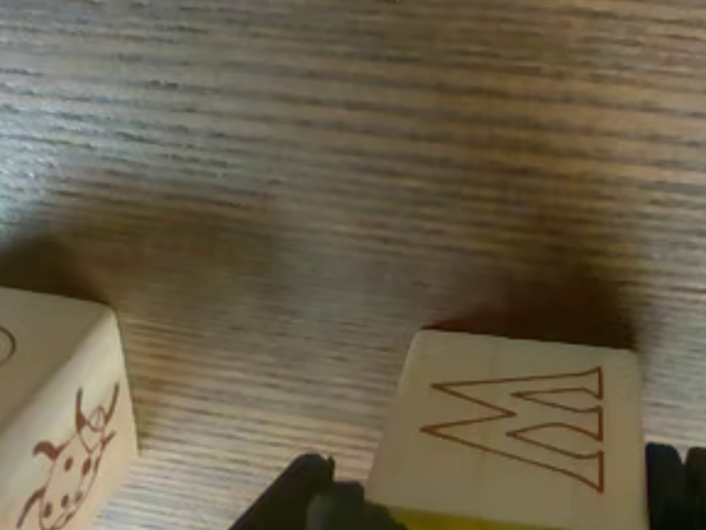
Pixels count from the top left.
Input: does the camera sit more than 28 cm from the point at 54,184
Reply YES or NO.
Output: NO
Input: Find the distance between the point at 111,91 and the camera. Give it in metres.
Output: 0.102 m
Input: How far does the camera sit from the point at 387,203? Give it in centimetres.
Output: 10.0 cm
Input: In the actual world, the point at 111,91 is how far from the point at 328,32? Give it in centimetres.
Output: 3.0 cm
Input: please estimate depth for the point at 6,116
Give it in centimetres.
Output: 10.8 cm
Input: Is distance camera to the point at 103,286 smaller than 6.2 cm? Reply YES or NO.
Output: NO
